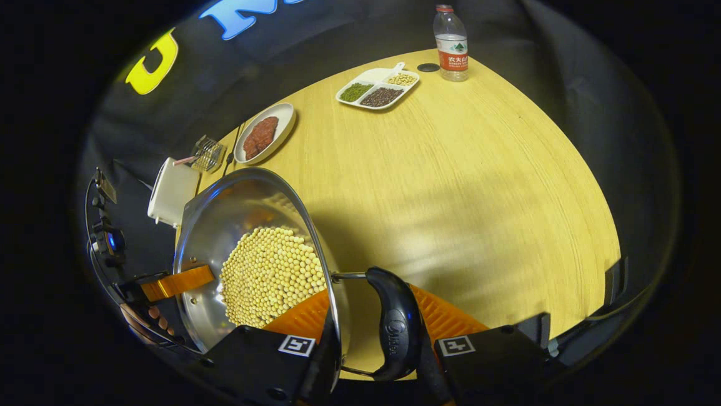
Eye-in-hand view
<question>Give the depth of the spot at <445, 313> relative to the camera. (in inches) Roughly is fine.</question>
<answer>That's 3 in.</answer>
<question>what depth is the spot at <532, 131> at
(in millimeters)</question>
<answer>Roughly 220 mm from the viewpoint.</answer>
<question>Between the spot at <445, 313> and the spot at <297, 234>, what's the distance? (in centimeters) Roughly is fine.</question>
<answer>approx 16 cm</answer>
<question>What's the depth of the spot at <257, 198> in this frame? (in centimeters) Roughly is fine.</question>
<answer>19 cm, roughly.</answer>
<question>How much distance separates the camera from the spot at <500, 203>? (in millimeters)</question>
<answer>About 208 mm from the camera.</answer>
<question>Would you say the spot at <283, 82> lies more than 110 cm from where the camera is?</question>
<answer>No</answer>
